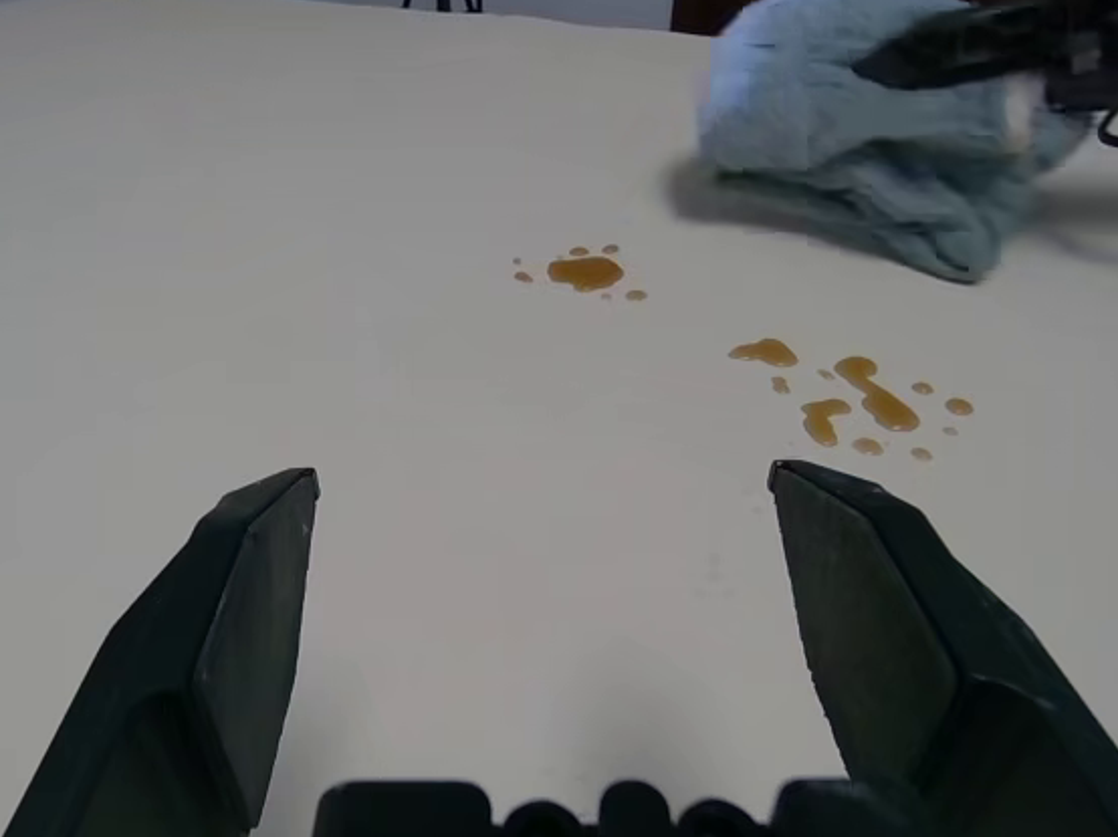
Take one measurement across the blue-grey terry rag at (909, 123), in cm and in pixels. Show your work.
Real size ≈ 16.1 cm
Edges: (719, 38), (1034, 180)
Size in pixels = √((1034 − 719)² + (180 − 38)²) = 346 px
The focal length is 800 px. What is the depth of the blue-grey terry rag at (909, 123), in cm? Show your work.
Depth = focal length × real size / size in pixels = 800 × 16.1 / 346 = 37.2 cm
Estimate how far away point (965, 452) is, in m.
0.257
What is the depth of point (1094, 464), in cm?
25.3
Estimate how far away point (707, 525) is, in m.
0.232
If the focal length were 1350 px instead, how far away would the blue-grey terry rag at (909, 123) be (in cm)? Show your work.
Depth = focal length × real size / size in pixels = 1350 × 16.1 / 346 = 62.8 cm
